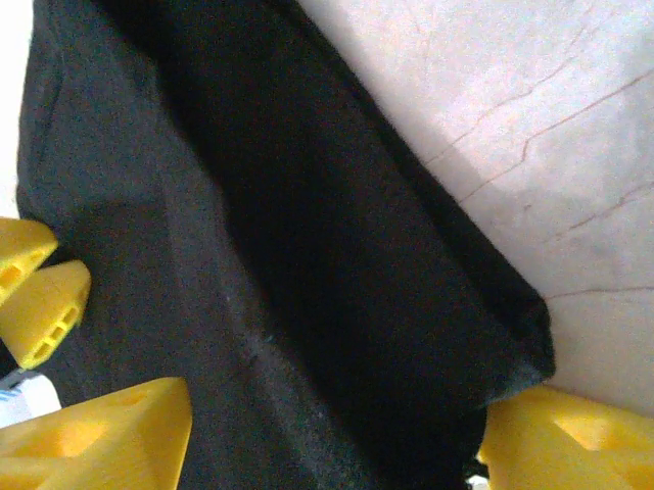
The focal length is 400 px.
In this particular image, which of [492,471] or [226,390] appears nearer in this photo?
[492,471]

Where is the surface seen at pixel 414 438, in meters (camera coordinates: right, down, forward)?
(0.021, 0.044, 0.092)

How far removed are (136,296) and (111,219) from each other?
3.9 centimetres

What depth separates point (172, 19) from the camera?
115 mm

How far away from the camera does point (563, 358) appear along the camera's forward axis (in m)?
0.079

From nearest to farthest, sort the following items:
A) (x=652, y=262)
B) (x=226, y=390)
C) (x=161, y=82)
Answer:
(x=652, y=262)
(x=161, y=82)
(x=226, y=390)

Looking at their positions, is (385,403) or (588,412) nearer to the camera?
(588,412)

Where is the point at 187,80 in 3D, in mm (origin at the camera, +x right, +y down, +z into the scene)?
(-39, -49, 117)

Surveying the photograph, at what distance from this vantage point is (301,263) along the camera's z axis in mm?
105

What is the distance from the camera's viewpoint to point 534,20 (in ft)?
0.219

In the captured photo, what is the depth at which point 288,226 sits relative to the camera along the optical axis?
0.106 meters

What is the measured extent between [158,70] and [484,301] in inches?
4.37

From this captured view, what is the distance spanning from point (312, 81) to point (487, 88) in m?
0.040

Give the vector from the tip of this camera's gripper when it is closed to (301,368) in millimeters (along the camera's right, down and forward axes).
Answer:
(-6, -5, 5)

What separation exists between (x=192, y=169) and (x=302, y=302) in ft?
0.167

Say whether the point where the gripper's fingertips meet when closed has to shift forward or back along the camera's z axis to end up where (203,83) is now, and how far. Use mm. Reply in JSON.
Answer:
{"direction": "forward", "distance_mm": 21}

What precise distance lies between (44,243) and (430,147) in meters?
0.191

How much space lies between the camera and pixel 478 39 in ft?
0.239

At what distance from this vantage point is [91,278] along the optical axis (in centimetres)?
23.2

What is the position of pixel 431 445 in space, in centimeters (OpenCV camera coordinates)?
(2.5, 4.6, 9.1)

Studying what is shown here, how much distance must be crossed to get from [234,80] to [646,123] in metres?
0.091

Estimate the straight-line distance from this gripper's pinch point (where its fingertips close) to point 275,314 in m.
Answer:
0.025

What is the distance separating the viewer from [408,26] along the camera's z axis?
81 millimetres

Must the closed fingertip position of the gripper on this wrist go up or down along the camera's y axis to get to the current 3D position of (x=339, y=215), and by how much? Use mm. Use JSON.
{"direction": "up", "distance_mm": 42}

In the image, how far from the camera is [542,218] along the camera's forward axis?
0.074 m

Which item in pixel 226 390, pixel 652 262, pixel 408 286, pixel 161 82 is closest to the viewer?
pixel 652 262

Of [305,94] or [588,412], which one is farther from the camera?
[305,94]
